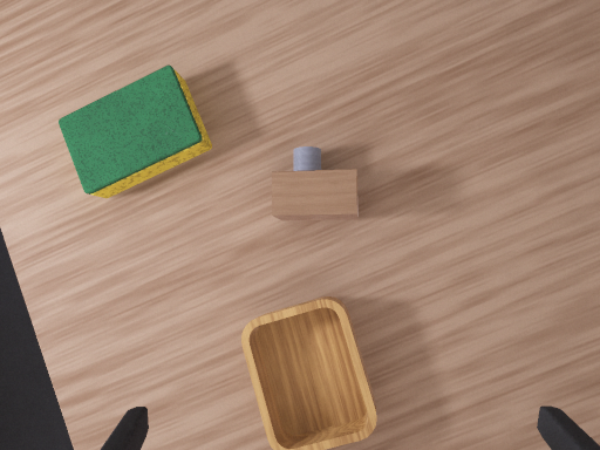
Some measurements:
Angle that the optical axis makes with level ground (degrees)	81 deg
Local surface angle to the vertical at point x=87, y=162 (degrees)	90 deg
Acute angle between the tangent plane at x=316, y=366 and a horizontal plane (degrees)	0 deg
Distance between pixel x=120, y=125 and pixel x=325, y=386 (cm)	26 cm
